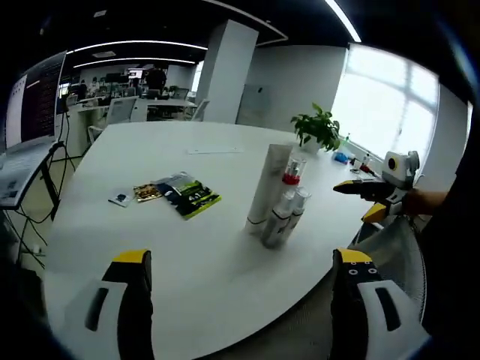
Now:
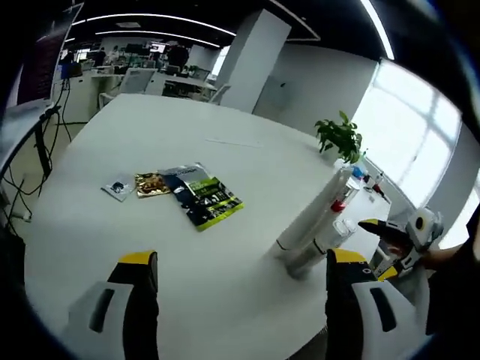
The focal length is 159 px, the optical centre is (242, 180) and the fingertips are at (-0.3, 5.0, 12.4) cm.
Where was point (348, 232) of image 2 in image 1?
[298, 196]
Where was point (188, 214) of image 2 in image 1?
[177, 208]
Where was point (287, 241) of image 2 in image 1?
[254, 215]
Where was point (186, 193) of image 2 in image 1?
[174, 195]
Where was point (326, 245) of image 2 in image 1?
[283, 211]
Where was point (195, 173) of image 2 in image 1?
[180, 180]
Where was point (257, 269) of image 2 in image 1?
[235, 244]
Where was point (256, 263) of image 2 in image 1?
[234, 240]
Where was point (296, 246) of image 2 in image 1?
[262, 219]
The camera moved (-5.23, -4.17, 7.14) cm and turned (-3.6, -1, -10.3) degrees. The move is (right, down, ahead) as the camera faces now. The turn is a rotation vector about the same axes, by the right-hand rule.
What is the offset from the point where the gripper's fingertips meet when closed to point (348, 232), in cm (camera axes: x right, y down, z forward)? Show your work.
Same point in image 1: (298, 196)
Lens distortion: too large to triangulate
Depth ≈ 17.4 cm
Right of the camera ≈ 14.5 cm
Down from the camera ≈ 7.2 cm
From the fingertips = (right, down, depth) − fingertips = (14.5, 7.2, 17.4) − (-0.3, 5.0, 12.4) = (14.8, 2.2, 5.0) cm
Between the fingers? no
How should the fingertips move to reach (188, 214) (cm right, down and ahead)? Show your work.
Same point in image 1: (177, 208)
Lens distortion: small
Corrected for the turn = (177, 208) rotated by (3.6, 1, 10.3) degrees = (178, 186)
Shift in y = 186 − 214 = -28 px
Pixels from centre = 186 − 180 = 6 px
Depth = (focal length × move down − pixels from centre × move ahead) / shift = (159 × (-4.17) − 6 × 7.14) / (-28) = (-663.03 − 42.84) / (-28) = -705.87 / (-28) = 25.2 cm
Right of the camera ≈ -9.1 cm
Down from the camera ≈ 5.7 cm
From the fingertips = (right, down, depth) − fingertips = (-9.1, 5.7, 25.2) − (-0.3, 5.0, 12.4) = (-8.8, 0.7, 12.8) cm
Between the fingers? no
